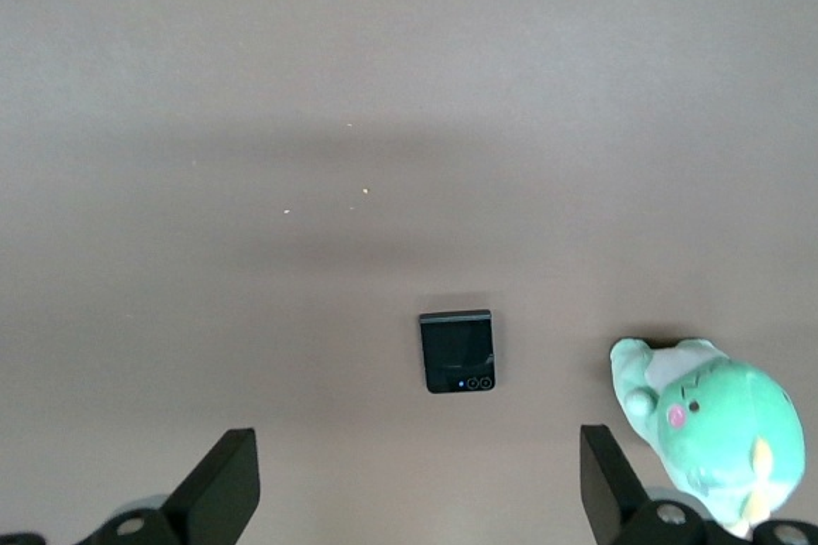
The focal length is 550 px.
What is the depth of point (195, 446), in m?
0.597
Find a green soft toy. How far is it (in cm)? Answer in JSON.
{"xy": [721, 425], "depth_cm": 38.8}
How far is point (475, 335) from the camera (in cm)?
54.2
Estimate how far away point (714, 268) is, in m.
0.531
